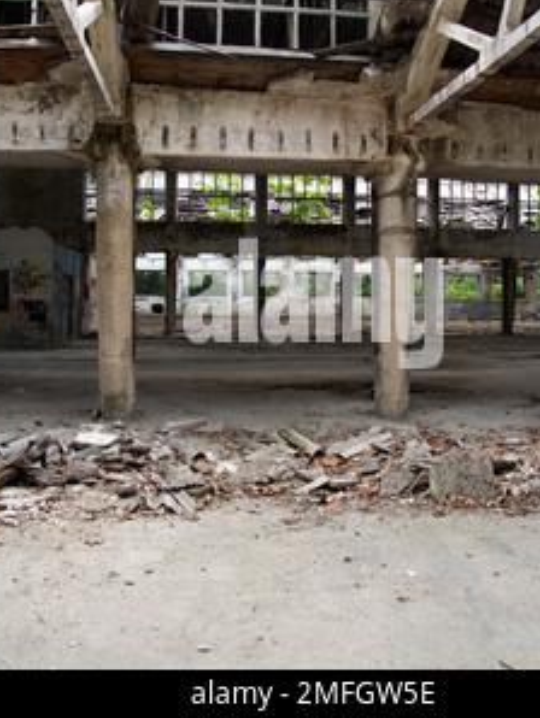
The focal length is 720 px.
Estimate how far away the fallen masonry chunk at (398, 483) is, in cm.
595.7
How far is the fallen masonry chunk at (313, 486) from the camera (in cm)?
598.4
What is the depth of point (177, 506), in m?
5.55
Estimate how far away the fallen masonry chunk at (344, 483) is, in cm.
604.3
